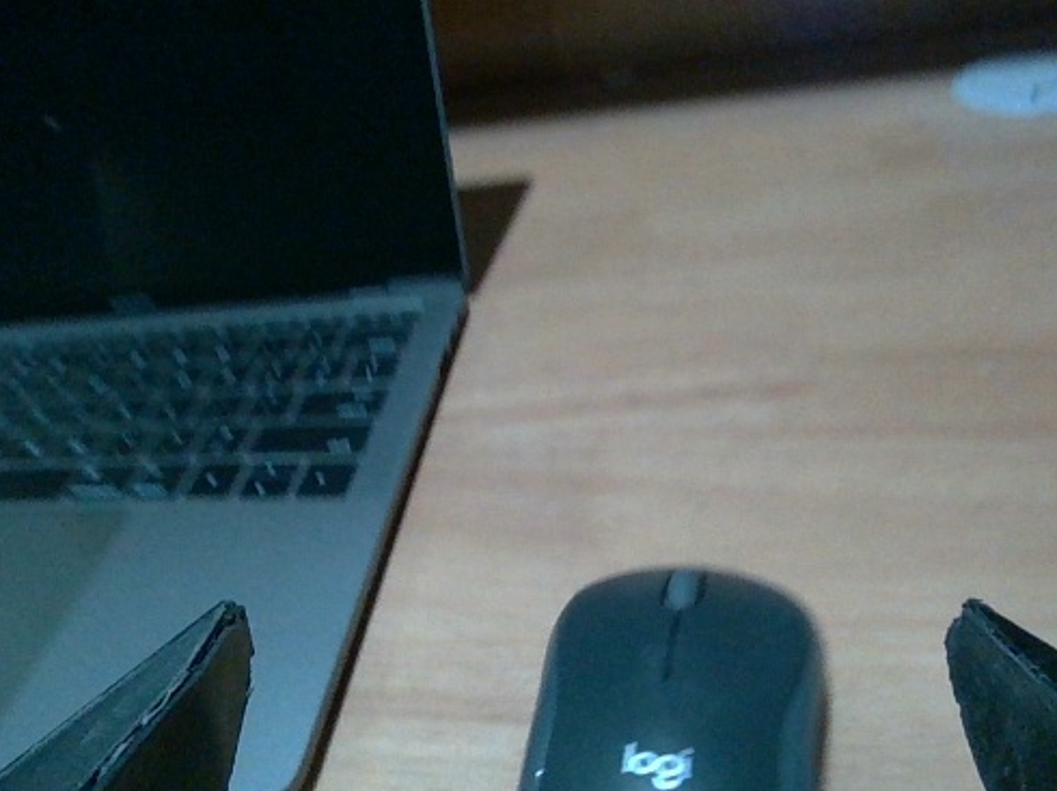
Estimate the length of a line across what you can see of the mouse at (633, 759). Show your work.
Physical span ≈ 5.4 cm
Edges: (525, 758), (818, 763)
Apparent span = √((818 − 525)² + (763 − 758)²) = 293 px
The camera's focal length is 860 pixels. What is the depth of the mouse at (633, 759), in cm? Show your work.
Distance from the camera = focal length × physical span ÷ apparent span = 860 × 5.4 ÷ 293 = 15.8 cm
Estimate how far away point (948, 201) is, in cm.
35.4
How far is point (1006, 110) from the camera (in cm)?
40.8
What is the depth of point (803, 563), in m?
0.224
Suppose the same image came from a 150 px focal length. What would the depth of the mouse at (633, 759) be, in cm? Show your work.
Distance from the camera = focal length × physical span ÷ apparent span = 150 × 5.4 ÷ 293 = 2.8 cm
